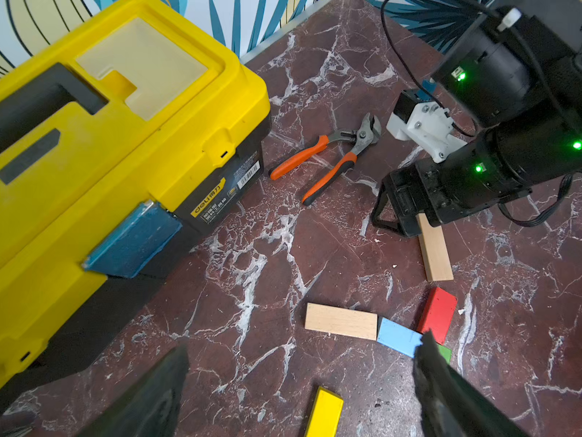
[INFO] depth diff the spot at pixel [318, 71] - the spot at pixel [421, 291] (cm): 11.4
[INFO] spatial distance the spot at pixel [421, 291] to the spot at pixel [128, 263] (cm): 34.5
[INFO] the spot at pixel [318, 71]–the spot at pixel [391, 251] distance (cm): 32.5
[INFO] the spot at pixel [64, 238] z distance from camera (cm): 16.9
[INFO] the spot at pixel [14, 307] distance to camera (cm): 16.8
[INFO] camera range to the spot at pixel [504, 161] (cm): 19.2
[INFO] more distant: the spot at pixel [391, 251] or the spot at pixel [128, 263]: spot at pixel [391, 251]
[INFO] the spot at pixel [64, 238] to the spot at pixel [14, 307] dist (cm): 5.2
